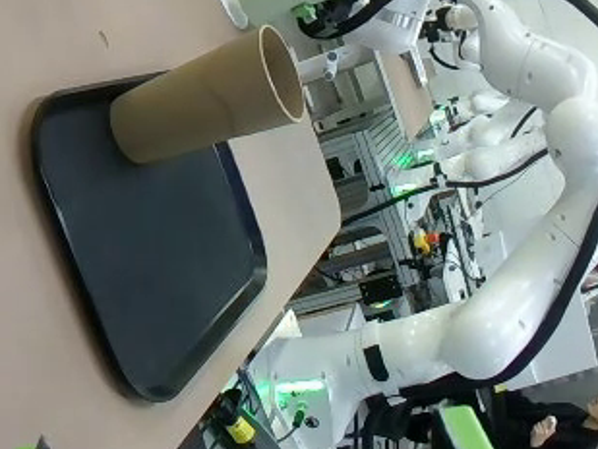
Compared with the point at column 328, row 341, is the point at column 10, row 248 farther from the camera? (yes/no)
No

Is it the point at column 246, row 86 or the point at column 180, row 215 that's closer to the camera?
The point at column 246, row 86

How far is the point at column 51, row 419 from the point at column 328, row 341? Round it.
70 centimetres

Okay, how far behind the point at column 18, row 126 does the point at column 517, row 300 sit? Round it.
51 centimetres

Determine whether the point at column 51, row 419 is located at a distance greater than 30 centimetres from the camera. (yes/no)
Yes

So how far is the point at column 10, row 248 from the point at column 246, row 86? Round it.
22 centimetres

